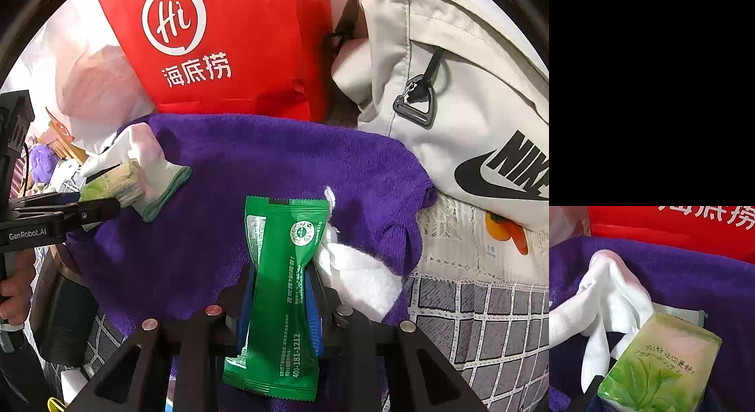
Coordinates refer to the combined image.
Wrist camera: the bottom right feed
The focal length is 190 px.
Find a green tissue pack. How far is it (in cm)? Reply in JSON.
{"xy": [660, 373], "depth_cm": 10.0}
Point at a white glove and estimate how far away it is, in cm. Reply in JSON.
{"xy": [602, 308], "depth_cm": 13.4}
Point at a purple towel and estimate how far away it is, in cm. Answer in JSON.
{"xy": [735, 308], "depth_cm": 20.1}
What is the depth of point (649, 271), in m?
0.187
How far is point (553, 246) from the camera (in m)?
0.146
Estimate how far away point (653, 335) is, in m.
0.117
